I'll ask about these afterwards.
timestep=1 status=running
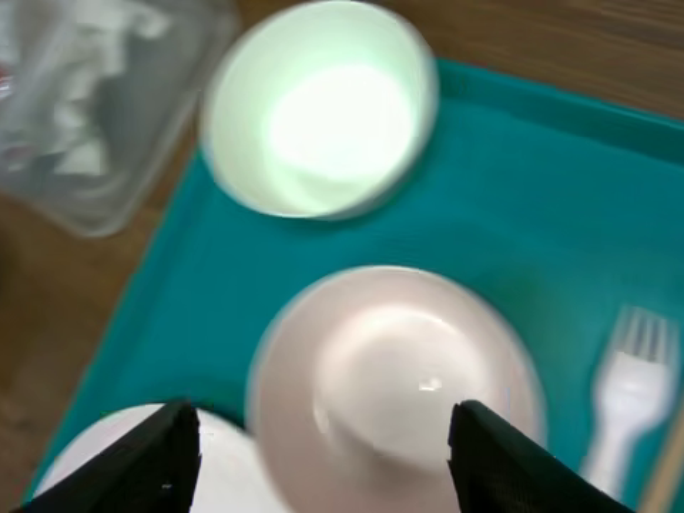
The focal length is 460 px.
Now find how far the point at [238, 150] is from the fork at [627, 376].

Roughly 22.4 cm.

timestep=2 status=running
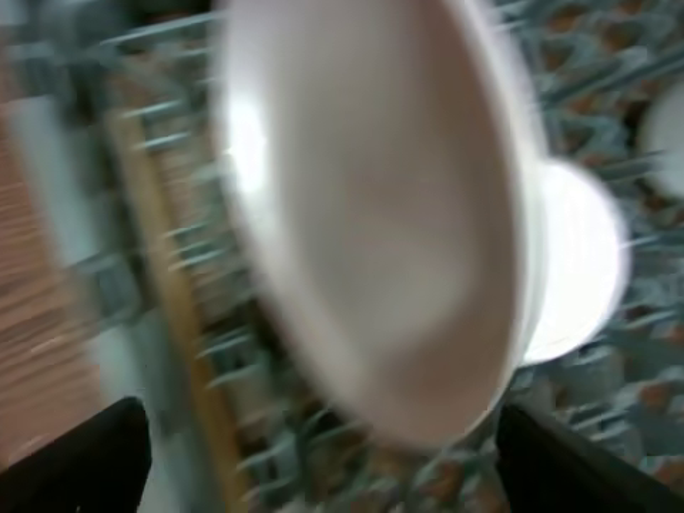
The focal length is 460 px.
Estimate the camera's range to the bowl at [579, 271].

Roughly 21.8 cm.

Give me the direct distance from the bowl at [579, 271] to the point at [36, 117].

Roughly 24.3 cm.

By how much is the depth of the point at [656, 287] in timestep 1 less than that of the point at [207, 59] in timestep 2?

5.0 cm.

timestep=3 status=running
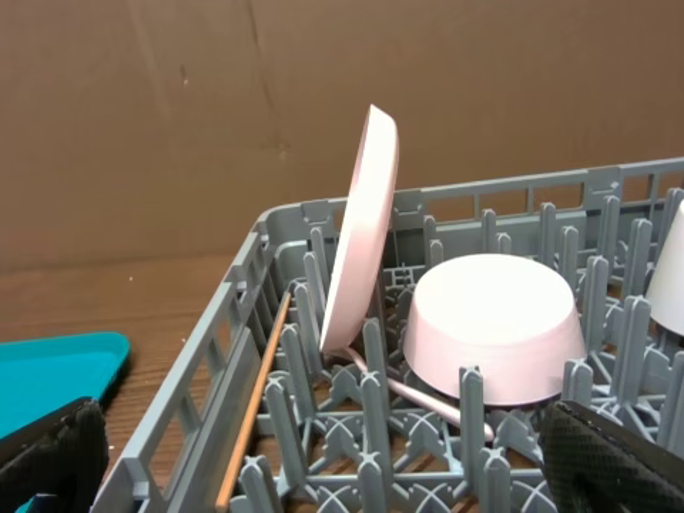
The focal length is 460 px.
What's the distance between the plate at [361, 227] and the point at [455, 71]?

Roughly 35.3 cm.

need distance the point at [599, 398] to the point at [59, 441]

Roughly 33.2 cm.

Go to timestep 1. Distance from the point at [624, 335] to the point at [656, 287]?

Roughly 2.7 cm.

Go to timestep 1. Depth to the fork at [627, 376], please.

Roughly 21.1 cm.

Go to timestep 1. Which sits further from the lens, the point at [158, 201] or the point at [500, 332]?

The point at [158, 201].

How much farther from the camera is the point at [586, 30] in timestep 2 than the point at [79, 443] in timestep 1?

3.9 cm.

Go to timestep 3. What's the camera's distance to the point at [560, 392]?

Roughly 27.4 cm.

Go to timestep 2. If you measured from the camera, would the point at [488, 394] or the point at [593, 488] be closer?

The point at [593, 488].

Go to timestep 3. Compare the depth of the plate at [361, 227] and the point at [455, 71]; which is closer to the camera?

The plate at [361, 227].

